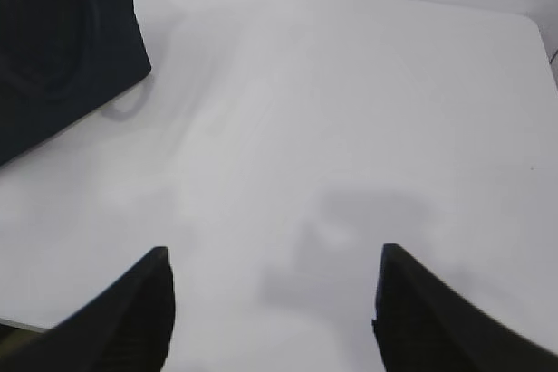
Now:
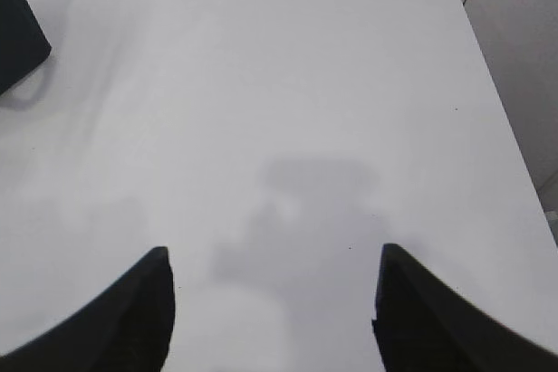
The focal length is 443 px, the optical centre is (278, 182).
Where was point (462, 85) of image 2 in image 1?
[542, 146]
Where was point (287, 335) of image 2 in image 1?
[333, 371]
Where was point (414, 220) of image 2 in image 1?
[476, 277]
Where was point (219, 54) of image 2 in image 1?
[300, 89]
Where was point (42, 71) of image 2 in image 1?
[141, 88]
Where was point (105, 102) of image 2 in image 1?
[192, 122]
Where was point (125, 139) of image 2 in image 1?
[205, 159]
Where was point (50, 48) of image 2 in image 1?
[150, 67]
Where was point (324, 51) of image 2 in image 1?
[402, 96]
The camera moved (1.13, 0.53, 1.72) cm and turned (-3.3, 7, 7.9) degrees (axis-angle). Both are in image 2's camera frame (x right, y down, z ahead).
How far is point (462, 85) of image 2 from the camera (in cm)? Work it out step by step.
Same point in image 1: (542, 146)
Lens distortion: small
Corrected for the turn = (542, 146) rotated by (3.3, -7, -7.9) degrees = (467, 93)
Parallax in y = 93 - 85 = 8 px, too small to triangulate
Estimated depth ≈ 50.7 cm
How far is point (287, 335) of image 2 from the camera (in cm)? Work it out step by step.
Same point in image 1: (333, 371)
Lens distortion: small
Corrected for the turn = (333, 371) rotated by (3.3, -7, -7.9) degrees = (301, 334)
Parallax in x = 301 - 287 = 14 px
Pixels from centre = 301 - 278 = 23 px
Depth = (focal length × move right - pixels from centre × move ahead) / parallax = (443 × 1.13 - 23 × 1.72) / 14 = (500.59 - 39.56) / 14 = 461.03 / 14 = 32.9 cm
